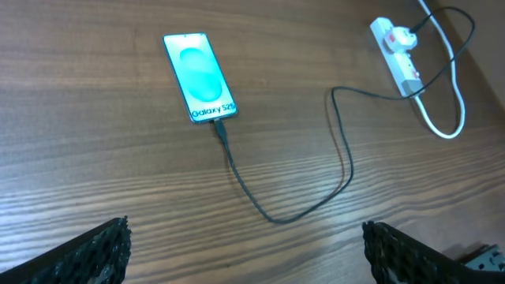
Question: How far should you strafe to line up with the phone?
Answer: Left: 66 mm.

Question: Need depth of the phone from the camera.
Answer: 363 mm.

